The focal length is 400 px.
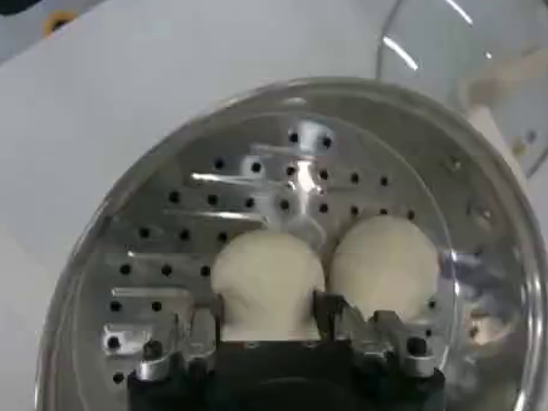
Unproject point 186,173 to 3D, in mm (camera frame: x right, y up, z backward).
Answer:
(-54, 20, -243)

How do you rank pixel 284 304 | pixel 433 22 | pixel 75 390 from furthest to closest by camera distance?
pixel 433 22
pixel 75 390
pixel 284 304

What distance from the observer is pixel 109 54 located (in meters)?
0.361

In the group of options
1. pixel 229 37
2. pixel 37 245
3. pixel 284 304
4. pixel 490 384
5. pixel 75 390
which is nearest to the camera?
pixel 284 304

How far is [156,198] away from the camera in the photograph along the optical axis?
237 mm

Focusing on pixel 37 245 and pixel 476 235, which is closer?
pixel 476 235

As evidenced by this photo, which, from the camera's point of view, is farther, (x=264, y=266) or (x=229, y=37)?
(x=229, y=37)

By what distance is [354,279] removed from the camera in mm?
251

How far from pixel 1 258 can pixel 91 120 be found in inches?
5.77

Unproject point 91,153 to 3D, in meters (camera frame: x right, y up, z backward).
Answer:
(-0.170, 0.048, -0.359)

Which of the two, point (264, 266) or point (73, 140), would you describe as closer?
point (264, 266)

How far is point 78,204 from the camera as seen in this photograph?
0.356m

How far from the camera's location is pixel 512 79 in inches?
17.23

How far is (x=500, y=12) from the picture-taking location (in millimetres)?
512

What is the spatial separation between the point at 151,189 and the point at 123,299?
6.9cm

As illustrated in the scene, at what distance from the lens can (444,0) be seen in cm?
48.3

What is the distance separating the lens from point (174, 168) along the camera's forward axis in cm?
24.0

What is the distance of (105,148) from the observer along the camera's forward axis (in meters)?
0.362

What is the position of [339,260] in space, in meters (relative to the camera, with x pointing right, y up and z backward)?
(0.043, -0.036, -0.264)

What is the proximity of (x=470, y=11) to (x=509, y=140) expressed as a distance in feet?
0.545

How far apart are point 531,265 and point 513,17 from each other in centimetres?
41.1

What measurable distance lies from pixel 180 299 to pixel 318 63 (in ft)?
0.990

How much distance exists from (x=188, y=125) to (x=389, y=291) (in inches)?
6.12
